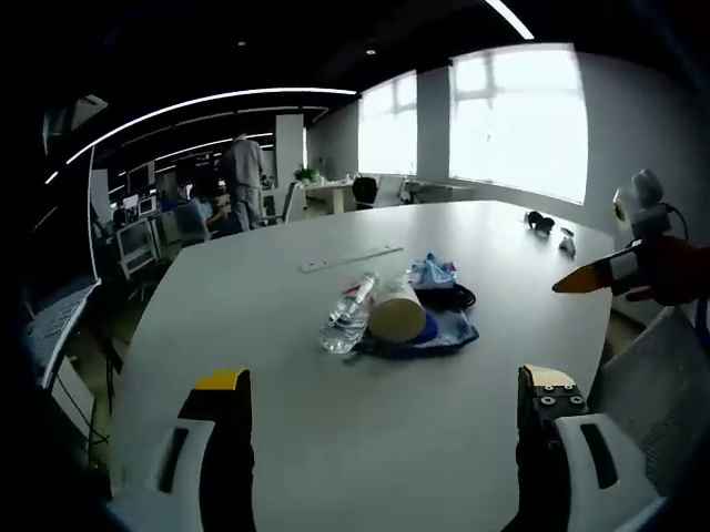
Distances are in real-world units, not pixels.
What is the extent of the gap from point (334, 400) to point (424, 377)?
0.111m

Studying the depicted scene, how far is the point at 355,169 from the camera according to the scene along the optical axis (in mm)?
4637

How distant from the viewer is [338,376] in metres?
0.266

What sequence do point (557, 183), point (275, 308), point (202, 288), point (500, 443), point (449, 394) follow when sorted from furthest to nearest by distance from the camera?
1. point (557, 183)
2. point (202, 288)
3. point (275, 308)
4. point (449, 394)
5. point (500, 443)

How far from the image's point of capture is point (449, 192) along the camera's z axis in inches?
98.33

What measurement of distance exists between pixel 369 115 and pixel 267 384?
15.651 feet

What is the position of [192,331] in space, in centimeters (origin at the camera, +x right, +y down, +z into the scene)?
(-33.6, 10.9, 31.6)

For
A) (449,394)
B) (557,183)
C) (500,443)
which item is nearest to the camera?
(500,443)

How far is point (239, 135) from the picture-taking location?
2035 millimetres

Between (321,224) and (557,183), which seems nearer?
(321,224)

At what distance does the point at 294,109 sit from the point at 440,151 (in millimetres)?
4010

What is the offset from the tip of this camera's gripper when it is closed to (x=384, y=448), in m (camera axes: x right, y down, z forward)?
(0.009, 0.119, 0.055)

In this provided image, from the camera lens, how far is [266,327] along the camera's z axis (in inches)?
13.72

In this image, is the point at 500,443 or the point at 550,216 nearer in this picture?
the point at 500,443

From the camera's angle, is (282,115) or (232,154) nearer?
(232,154)

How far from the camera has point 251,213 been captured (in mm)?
2417

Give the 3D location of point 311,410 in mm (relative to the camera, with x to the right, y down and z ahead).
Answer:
(-73, 152, 217)

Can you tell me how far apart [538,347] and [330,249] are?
22.74 inches

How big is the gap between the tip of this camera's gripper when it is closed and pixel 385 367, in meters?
0.172

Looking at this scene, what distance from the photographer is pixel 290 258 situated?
61.5 centimetres

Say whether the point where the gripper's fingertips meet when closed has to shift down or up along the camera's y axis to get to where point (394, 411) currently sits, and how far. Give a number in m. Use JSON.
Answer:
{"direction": "down", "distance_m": 0.100}

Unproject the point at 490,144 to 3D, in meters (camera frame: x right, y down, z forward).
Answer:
(1.321, -1.486, 2.211)

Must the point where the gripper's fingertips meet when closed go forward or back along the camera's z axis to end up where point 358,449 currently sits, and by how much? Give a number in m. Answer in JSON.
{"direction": "forward", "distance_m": 0.053}

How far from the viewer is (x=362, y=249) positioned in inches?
26.43

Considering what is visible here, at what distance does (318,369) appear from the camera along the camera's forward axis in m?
0.275

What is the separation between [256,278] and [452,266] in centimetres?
44.9

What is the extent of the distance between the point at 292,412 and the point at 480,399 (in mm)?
213
